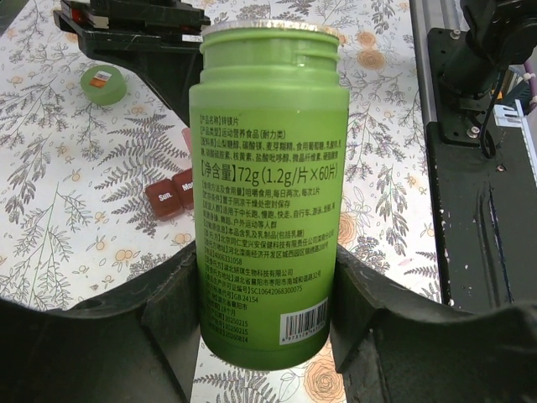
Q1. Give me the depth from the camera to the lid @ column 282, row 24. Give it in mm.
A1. Estimated at 81 mm.

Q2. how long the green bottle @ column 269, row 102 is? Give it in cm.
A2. About 10.2 cm, I think.

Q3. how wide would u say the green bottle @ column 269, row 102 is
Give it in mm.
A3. Around 45 mm, I'd say.

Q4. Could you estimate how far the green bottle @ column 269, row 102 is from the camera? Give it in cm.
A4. That's 8.1 cm.

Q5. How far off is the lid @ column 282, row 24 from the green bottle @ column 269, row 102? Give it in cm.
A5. I'd say 2.0 cm.

